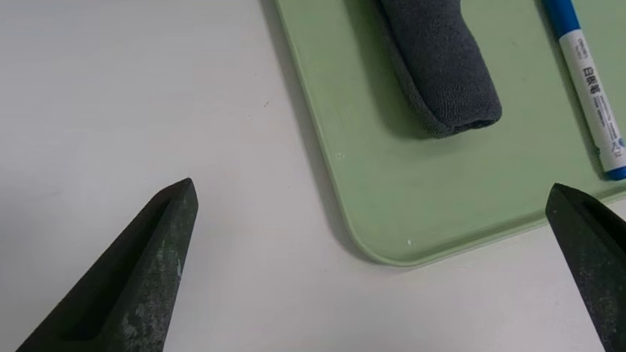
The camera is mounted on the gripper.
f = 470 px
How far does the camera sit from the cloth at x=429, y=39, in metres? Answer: approx. 0.27 metres
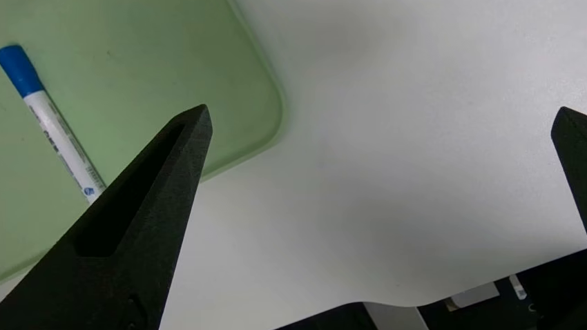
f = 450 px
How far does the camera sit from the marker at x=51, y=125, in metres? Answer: approx. 0.36 metres
